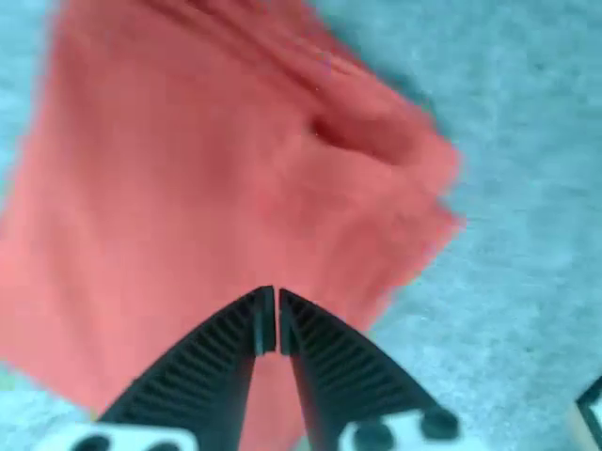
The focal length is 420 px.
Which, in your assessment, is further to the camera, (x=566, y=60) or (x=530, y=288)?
(x=530, y=288)

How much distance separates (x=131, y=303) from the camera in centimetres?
18.4

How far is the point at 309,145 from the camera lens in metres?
0.16

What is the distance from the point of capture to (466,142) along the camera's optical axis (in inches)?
6.38

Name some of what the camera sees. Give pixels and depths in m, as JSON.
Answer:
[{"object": "folded red shirt", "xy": [187, 170], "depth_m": 0.167}]

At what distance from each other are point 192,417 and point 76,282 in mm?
125

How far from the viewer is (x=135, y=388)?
87mm

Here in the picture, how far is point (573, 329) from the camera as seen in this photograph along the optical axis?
18.3cm

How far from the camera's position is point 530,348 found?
0.19m

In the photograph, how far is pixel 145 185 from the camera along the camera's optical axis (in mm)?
169

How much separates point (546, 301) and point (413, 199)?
7.3cm

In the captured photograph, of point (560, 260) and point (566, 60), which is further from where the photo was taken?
point (560, 260)

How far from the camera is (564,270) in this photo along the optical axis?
17.6 centimetres

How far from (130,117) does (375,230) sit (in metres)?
0.10

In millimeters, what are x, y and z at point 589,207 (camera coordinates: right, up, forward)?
(114, 8, 168)

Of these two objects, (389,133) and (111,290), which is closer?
(389,133)

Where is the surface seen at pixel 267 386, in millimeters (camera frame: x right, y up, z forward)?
(-15, -74, 195)

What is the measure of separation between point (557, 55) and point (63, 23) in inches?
7.01
